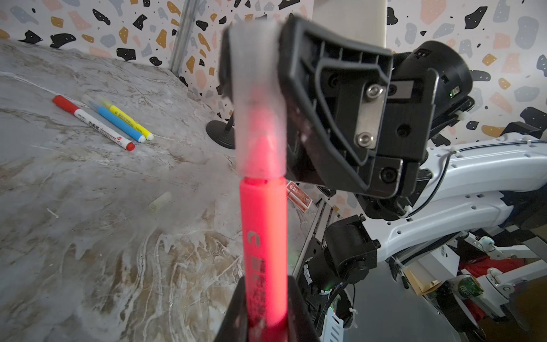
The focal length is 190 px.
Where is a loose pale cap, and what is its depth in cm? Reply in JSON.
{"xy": [160, 201], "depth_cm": 32.9}
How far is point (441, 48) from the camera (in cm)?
15.8
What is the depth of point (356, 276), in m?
0.321
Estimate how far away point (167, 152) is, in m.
0.417
